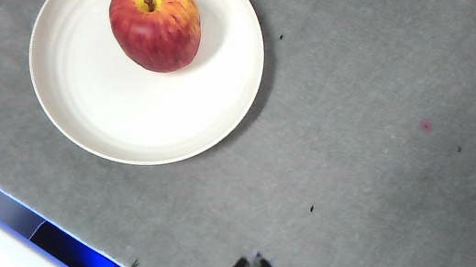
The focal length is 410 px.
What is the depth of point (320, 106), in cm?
38.5
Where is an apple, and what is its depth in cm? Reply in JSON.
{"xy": [154, 17], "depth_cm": 31.7}
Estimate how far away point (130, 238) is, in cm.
36.1
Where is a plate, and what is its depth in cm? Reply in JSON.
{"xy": [127, 114], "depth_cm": 37.3}
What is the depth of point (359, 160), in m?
0.379
